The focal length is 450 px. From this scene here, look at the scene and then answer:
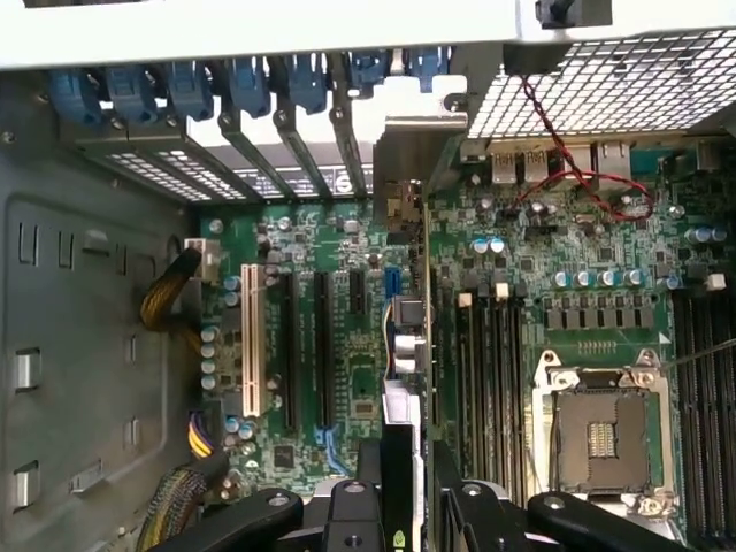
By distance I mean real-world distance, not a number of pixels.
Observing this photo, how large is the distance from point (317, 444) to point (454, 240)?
0.143 meters

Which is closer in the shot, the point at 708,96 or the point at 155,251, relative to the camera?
the point at 708,96

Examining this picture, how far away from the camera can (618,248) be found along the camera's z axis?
0.261m

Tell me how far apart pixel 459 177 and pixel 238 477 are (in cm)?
21.9

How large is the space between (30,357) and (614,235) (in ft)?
0.937

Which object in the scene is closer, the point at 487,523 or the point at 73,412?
the point at 487,523

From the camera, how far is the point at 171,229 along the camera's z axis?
255 millimetres

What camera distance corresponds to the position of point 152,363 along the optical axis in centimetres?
23.0

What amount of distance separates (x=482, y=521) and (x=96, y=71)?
180 mm

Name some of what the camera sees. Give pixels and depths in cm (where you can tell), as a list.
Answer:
- CPU socket (598, 432): 25.5 cm
- gpu (427, 334)

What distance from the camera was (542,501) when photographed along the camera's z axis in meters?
0.101

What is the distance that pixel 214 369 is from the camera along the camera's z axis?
268 millimetres

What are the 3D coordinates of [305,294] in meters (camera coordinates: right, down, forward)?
(-0.037, 0.008, 0.269)

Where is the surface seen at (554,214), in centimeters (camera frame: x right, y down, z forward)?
(10.9, -3.9, 26.1)

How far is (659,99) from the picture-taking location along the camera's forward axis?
189mm

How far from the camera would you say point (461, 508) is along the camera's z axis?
99mm

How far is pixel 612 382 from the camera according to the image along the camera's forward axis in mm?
255

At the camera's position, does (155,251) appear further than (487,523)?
Yes
